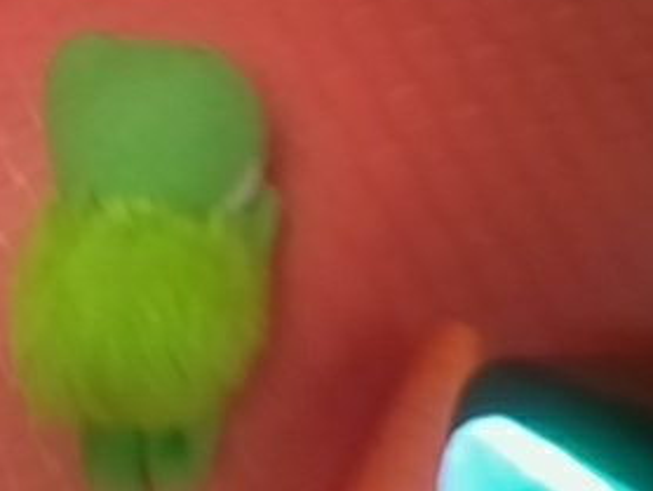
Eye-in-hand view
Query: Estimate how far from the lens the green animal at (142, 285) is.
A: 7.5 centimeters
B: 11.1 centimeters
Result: B
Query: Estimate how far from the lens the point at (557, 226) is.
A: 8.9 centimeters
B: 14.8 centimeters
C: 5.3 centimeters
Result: B
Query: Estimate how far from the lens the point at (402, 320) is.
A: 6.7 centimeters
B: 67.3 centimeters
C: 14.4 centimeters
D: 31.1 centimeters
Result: C
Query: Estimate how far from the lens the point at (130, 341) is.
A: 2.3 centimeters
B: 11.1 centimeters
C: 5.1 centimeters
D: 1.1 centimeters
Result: B
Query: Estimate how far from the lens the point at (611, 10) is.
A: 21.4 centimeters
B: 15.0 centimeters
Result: B
